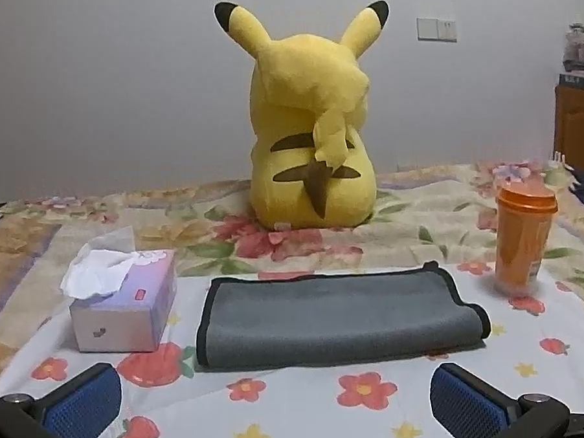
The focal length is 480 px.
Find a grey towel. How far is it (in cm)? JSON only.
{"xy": [308, 321], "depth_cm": 51.1}
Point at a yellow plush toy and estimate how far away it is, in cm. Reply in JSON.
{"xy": [308, 93], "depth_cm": 76.8}
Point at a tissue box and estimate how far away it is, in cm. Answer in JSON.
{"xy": [129, 321], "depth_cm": 46.9}
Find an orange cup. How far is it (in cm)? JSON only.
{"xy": [527, 204], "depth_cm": 52.0}
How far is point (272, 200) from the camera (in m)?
0.84
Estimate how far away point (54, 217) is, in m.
0.92
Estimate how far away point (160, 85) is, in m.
1.70
